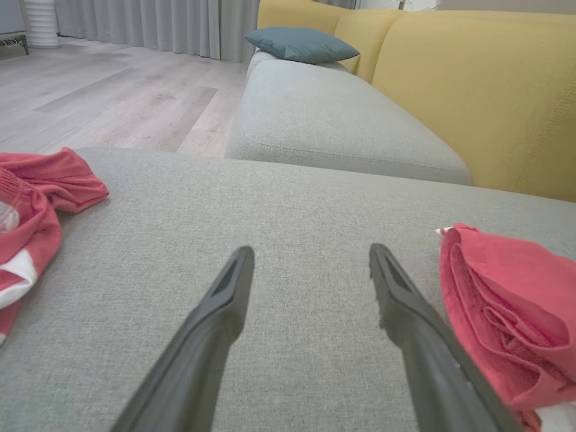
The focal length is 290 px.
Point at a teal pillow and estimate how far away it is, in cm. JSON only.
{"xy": [297, 43], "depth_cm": 147.9}
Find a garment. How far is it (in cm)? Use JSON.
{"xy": [525, 312], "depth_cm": 17.6}
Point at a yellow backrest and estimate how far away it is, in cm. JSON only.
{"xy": [525, 90], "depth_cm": 60.4}
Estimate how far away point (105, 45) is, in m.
2.855
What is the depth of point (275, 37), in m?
1.527
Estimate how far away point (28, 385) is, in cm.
14.5
